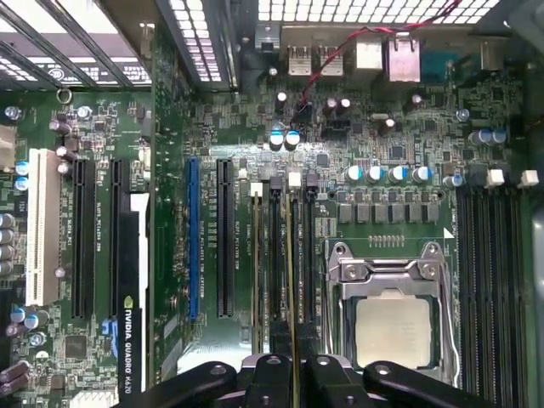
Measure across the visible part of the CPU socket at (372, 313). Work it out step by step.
Physical span ~ 7.4 cm
Endpoints: (325, 313), (451, 313)
Span in the image = 451 - 325 = 126 px
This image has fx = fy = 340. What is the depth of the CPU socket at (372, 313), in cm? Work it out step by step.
Distance from the camera = focal length * physical span / span in the image = 340 * 7.4 / 126 = 20.0 cm
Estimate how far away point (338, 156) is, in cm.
20.3
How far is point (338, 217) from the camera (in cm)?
20.0
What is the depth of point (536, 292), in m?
0.201
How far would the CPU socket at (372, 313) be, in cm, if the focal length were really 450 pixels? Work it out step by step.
Distance from the camera = focal length * physical span / span in the image = 450 * 7.4 / 126 = 26.4 cm
